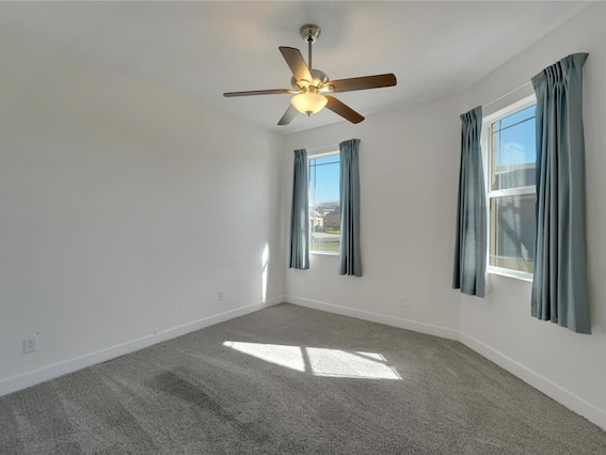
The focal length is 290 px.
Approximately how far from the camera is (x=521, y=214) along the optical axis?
2567 mm

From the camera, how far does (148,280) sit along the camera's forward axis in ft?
10.4

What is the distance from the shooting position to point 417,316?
3547mm

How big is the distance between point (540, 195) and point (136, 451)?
3.16 m

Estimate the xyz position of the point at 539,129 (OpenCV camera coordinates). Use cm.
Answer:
(179, -74, 218)

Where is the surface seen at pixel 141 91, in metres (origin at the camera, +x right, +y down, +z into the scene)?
(-1.67, -1.41, 3.08)

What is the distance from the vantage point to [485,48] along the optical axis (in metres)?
2.43

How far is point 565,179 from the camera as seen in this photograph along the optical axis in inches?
78.0

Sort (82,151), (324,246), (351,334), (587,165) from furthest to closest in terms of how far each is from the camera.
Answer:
(324,246)
(351,334)
(82,151)
(587,165)

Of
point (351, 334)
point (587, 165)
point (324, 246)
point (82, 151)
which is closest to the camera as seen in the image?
point (587, 165)

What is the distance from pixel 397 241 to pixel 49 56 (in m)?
3.87

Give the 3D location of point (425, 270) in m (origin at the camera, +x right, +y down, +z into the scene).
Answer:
(1.47, 0.52, 3.49)

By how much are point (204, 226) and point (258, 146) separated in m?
1.51

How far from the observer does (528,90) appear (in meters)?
2.40

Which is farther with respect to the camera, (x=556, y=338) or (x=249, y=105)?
(x=249, y=105)

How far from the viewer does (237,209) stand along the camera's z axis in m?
4.11

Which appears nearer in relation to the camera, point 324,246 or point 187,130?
point 187,130

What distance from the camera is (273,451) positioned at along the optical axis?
1.69 meters

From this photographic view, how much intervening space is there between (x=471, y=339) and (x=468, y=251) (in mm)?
943

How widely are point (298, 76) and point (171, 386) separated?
2528 mm

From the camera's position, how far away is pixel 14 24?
2222 millimetres

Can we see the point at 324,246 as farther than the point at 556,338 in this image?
Yes

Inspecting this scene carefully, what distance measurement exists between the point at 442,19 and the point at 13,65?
3.25 meters
